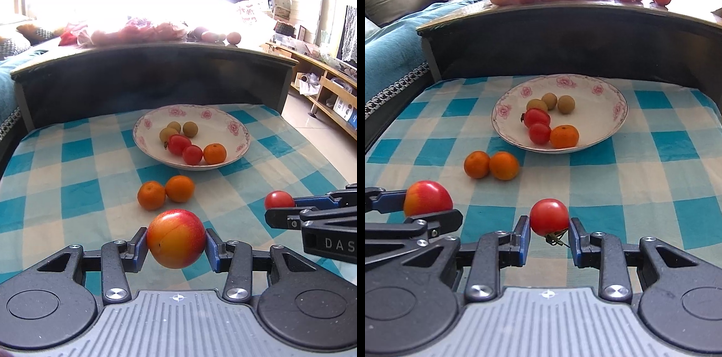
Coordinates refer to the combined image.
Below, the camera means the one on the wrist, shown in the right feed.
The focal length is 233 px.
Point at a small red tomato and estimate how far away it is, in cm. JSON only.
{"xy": [549, 217], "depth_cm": 13.8}
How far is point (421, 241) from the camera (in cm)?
11.3
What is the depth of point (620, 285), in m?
0.06
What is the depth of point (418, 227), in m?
0.13
